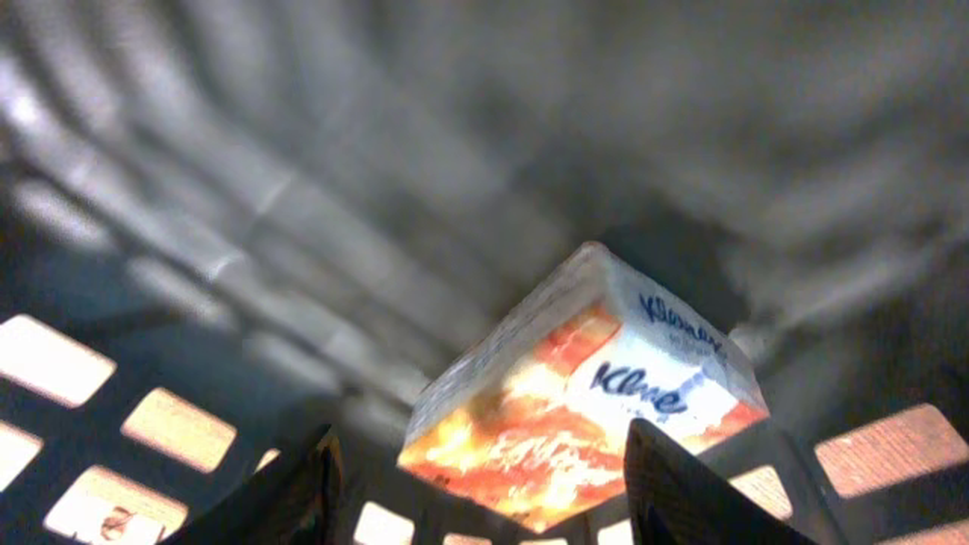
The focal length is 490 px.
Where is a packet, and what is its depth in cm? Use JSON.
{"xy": [603, 356], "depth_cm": 9.5}
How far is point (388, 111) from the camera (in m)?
0.100
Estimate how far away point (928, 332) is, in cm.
10.7
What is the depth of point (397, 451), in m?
0.164
